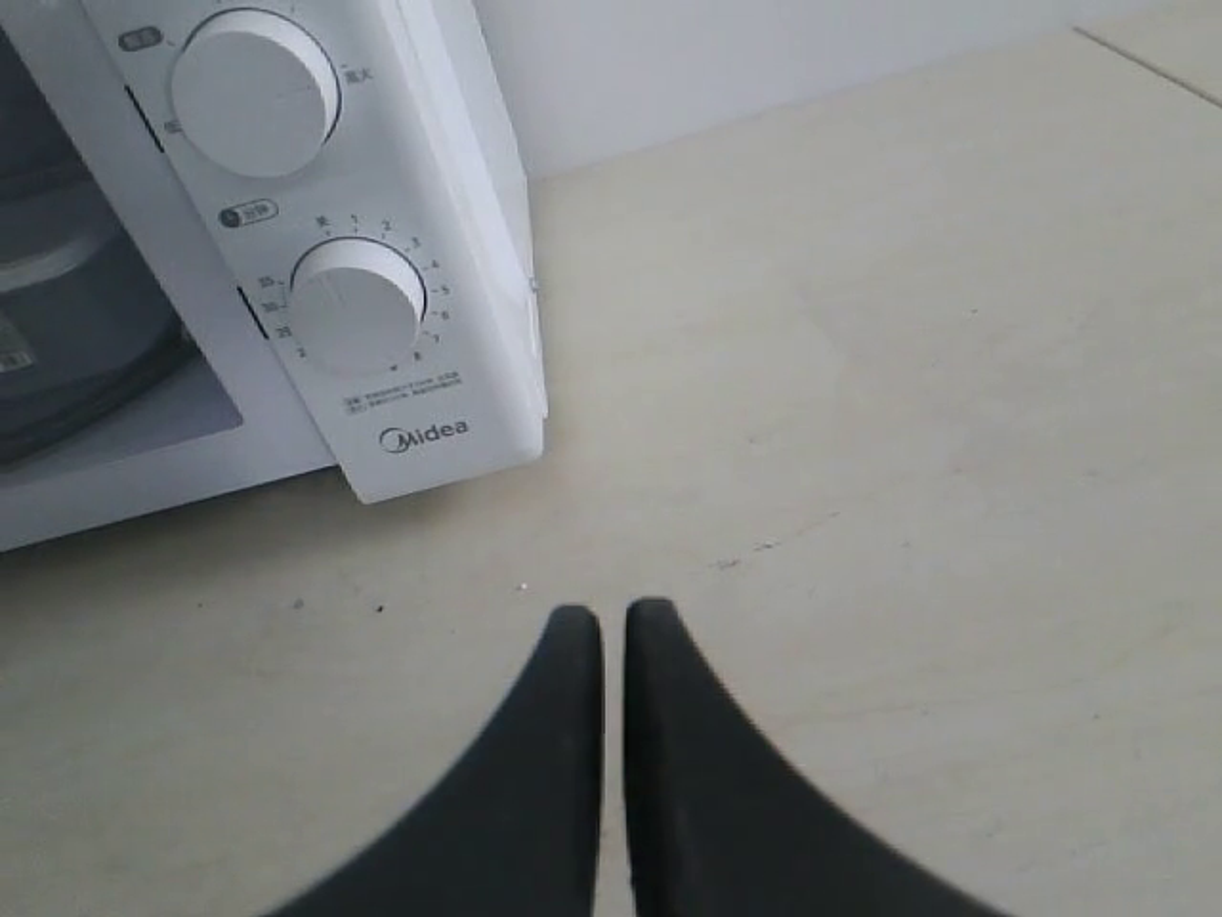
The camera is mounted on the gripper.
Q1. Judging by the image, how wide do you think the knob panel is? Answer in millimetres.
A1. approx. 44 millimeters

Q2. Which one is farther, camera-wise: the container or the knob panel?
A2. the container

